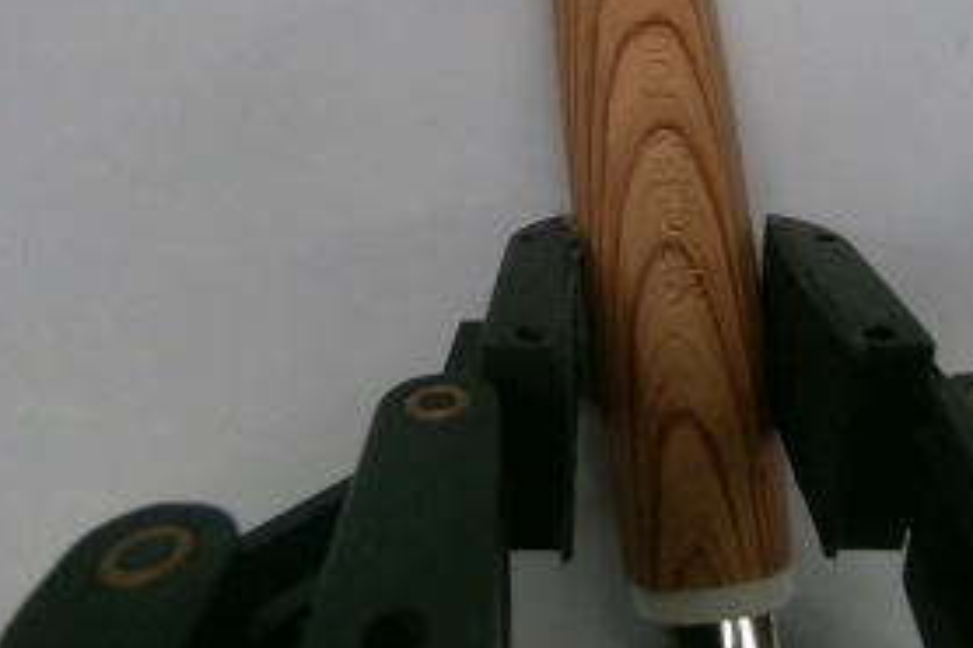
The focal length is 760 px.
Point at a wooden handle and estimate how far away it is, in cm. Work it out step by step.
Position in the image: (645, 89)
Edges: (579, 211), (739, 189)
Size in the image = sqrt((739 - 579)^2 + (211 - 189)^2) = 162 px
Physical size ≈ 1.8 cm
Distance from the camera = focal length * physical size / size in the image = 760 * 1.8 / 162 = 8.4 cm
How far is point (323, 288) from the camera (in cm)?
10.9
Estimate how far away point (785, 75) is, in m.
0.113
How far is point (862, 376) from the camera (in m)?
0.068
